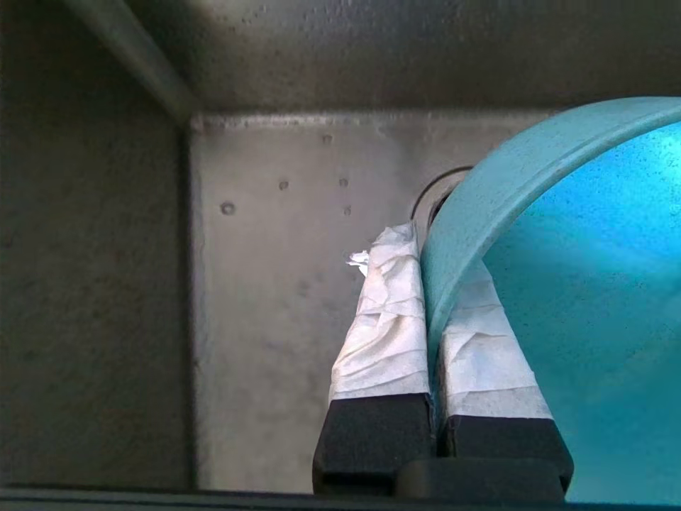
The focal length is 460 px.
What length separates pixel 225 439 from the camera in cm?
37.0

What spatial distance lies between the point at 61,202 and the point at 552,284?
0.711 feet

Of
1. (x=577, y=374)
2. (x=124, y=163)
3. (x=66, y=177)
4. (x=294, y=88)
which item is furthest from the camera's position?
(x=294, y=88)

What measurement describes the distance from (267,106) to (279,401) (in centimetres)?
23.9

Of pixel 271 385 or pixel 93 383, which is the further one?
pixel 271 385

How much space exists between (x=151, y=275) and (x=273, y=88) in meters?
0.16

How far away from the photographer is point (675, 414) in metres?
0.16

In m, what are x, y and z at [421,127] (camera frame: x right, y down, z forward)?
(0.071, -0.112, 0.399)

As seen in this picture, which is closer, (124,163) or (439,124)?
(124,163)

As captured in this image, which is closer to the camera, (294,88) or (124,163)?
(124,163)

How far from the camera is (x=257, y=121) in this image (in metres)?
0.39

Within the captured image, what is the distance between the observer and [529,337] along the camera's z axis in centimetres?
17.2

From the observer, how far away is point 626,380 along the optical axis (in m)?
0.17

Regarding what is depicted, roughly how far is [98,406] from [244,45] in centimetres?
22.3

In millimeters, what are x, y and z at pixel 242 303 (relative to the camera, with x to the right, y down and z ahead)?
(-79, 39, 382)

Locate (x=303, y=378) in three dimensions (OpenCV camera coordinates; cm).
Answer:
(-3.0, 10.0, 37.8)

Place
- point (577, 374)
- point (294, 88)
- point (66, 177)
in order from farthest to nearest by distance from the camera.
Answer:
point (294, 88)
point (66, 177)
point (577, 374)

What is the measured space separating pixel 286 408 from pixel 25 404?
8.45 inches

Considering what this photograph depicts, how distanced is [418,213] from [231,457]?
25.1cm

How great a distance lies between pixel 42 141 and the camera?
20.8 cm

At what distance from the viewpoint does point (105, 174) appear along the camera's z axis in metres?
0.26

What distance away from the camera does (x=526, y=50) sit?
30.5 centimetres

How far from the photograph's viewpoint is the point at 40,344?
0.648ft
